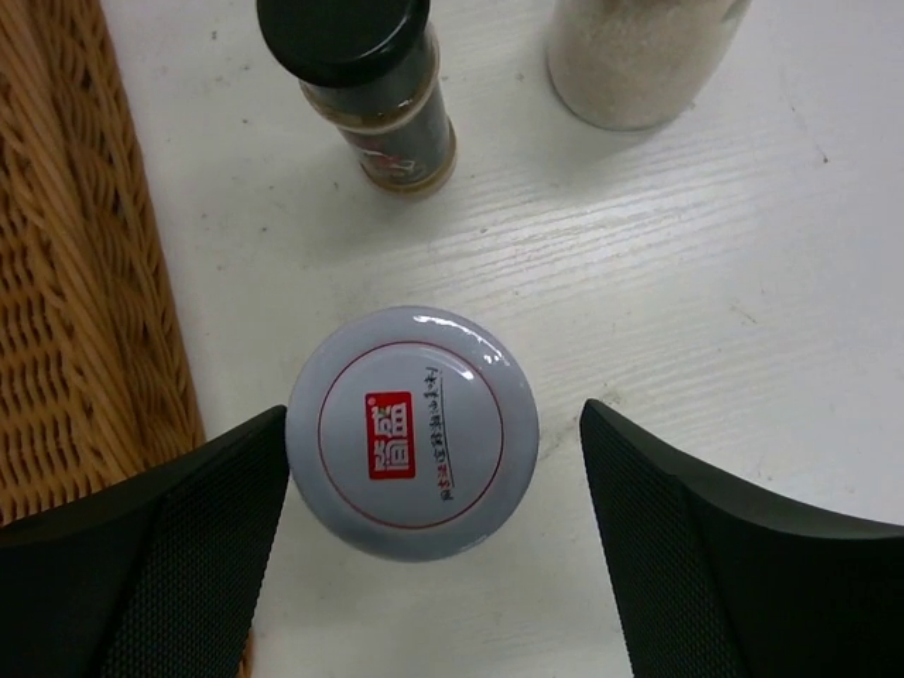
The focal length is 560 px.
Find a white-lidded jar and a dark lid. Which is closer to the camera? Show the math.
White-lidded jar: at (632, 62), depth ≈ 18.4 cm
Dark lid: at (334, 43), depth ≈ 12.5 cm
Compare the depths: 12.5 < 18.4
Answer: dark lid
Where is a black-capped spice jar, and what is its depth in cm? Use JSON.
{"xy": [362, 57], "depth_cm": 12.5}
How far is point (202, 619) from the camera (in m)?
0.10
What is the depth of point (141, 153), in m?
0.24
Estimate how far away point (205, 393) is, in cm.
23.4
